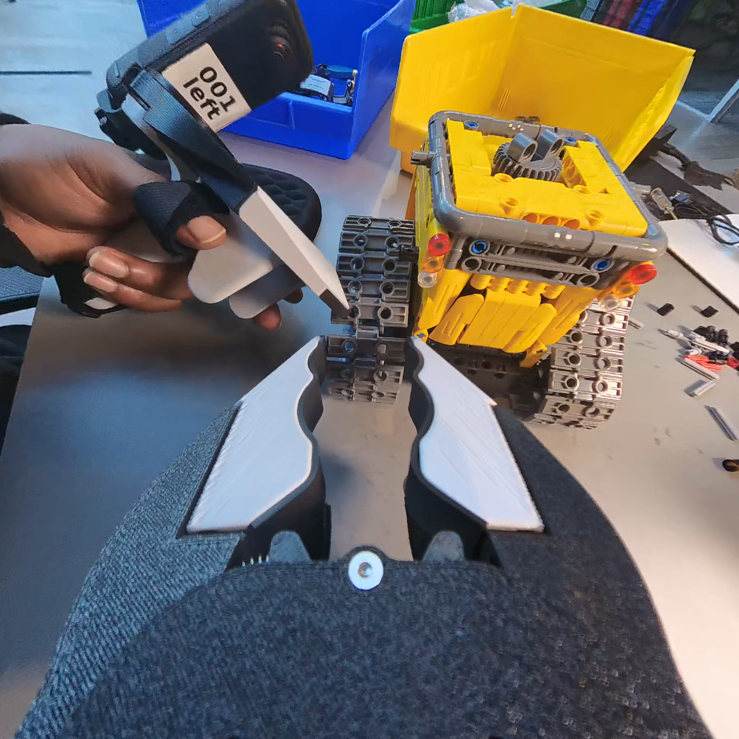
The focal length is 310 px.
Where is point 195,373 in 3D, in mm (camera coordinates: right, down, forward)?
(-108, 2, 193)

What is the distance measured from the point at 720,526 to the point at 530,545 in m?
0.209

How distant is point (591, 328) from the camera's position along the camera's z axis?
166mm

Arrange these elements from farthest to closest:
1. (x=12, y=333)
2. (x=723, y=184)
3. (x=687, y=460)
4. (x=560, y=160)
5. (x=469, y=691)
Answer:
(x=723, y=184), (x=12, y=333), (x=687, y=460), (x=560, y=160), (x=469, y=691)

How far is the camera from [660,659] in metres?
0.045

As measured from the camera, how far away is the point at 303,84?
382 mm

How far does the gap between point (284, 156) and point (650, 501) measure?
1.421 ft

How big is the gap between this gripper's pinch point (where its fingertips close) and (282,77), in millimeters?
170

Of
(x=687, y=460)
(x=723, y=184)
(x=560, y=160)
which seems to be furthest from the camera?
(x=723, y=184)

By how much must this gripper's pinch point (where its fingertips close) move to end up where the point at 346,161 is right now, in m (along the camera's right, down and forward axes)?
(-0.025, -0.220, 0.196)

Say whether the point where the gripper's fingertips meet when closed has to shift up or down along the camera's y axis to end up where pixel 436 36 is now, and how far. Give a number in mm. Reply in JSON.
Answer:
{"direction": "up", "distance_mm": 299}

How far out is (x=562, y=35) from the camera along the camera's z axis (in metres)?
0.386

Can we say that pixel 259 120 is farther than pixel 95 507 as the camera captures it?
Yes

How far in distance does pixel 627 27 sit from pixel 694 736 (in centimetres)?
548.9

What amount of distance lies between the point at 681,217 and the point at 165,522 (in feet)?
1.728

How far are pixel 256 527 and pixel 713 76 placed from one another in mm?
5568

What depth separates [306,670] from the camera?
0.135ft

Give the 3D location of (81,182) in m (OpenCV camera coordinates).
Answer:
(-0.139, -0.090, 0.149)

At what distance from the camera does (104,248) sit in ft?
0.526

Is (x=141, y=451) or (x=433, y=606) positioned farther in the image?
(x=141, y=451)

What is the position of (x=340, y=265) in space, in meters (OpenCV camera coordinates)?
(-0.015, -0.052, 0.154)

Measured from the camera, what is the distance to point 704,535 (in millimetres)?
171

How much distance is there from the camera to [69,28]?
2.256 metres

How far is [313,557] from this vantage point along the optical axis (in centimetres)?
14.6

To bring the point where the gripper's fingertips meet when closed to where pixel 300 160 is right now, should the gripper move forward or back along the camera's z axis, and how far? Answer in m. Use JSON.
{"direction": "forward", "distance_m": 0.187}

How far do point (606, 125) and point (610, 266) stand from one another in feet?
1.550

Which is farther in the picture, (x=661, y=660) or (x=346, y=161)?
(x=346, y=161)
